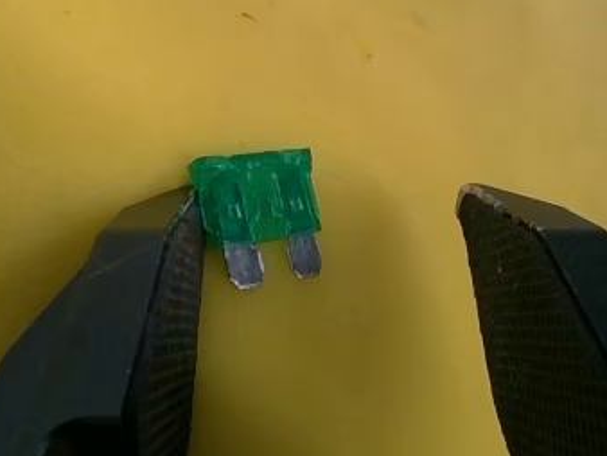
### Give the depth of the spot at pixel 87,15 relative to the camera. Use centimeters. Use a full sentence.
The depth of the spot at pixel 87,15 is 10.2 cm.

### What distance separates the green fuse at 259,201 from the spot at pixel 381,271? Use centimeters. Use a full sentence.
The straight-line distance between the green fuse at 259,201 and the spot at pixel 381,271 is 2.5 cm.

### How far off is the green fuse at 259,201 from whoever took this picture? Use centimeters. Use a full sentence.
The green fuse at 259,201 appears at a camera distance of 9.9 cm.

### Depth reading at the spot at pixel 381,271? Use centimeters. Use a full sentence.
The spot at pixel 381,271 is at a depth of 11.3 cm.

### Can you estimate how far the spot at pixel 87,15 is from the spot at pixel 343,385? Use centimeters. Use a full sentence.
Taking depth into account, the spot at pixel 343,385 and the spot at pixel 87,15 are 6.5 cm apart.

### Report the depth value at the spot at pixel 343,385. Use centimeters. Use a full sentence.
The distance from the camera to the spot at pixel 343,385 is 9.9 cm.

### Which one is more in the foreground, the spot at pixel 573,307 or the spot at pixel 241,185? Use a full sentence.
Of the spot at pixel 573,307 and the spot at pixel 241,185, the shallower in depth is the spot at pixel 573,307.

